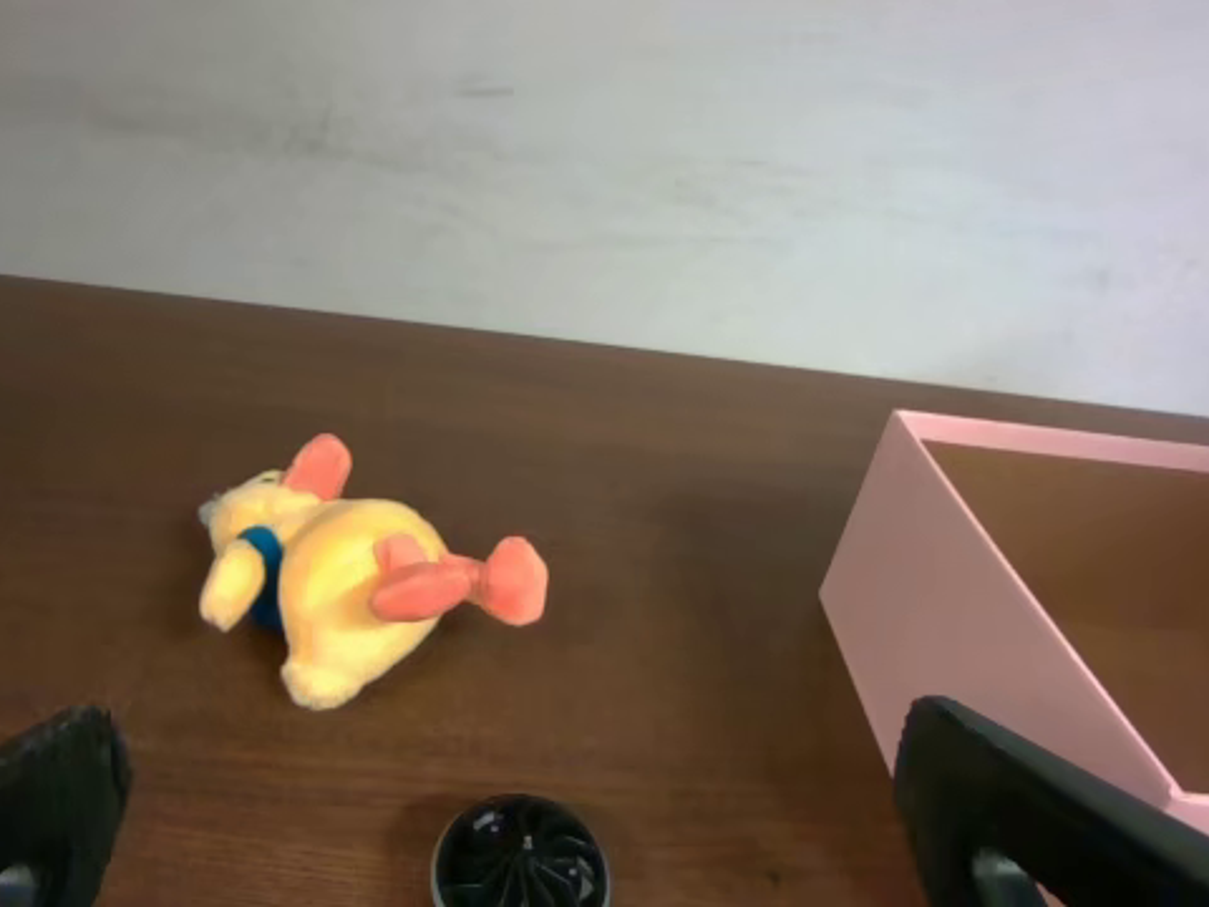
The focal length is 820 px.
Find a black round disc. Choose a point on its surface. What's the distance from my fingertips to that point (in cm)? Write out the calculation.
Where the fingertips would meet: at (501, 744), depth: about 9.5 cm
Black round disc: at (517, 852), depth: about 24.1 cm
Forward = object depth - fingertip depth = 24.1 - 9.5 = 14.6 cm
Right of the fingertips: about 0.3 cm
Down from the fingertips: about 8.4 cm
Total distance = sqrt(forward^2 + right^2 + down^2) = sqrt(14.6^2 + 0.3^2 + 8.4^2) = 16.8 cm
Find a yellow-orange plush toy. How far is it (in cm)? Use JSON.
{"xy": [338, 568], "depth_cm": 29.5}
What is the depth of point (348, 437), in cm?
47.3
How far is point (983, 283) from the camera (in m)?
0.59
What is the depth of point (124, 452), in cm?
43.4
